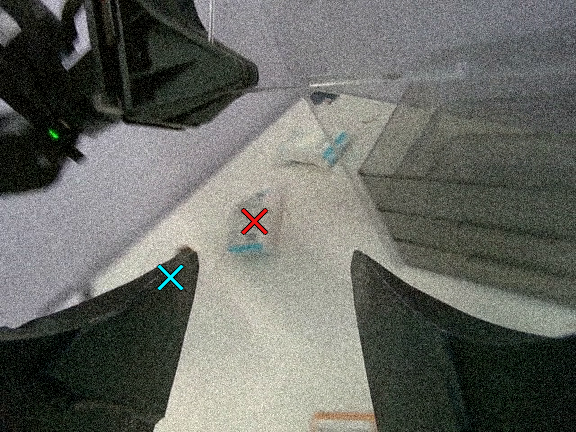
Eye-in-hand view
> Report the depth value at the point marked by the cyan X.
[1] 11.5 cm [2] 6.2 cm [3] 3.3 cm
[1] 11.5 cm
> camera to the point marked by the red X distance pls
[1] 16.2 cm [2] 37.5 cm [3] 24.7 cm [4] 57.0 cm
[4] 57.0 cm
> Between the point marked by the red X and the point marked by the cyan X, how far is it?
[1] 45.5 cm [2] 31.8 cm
[1] 45.5 cm
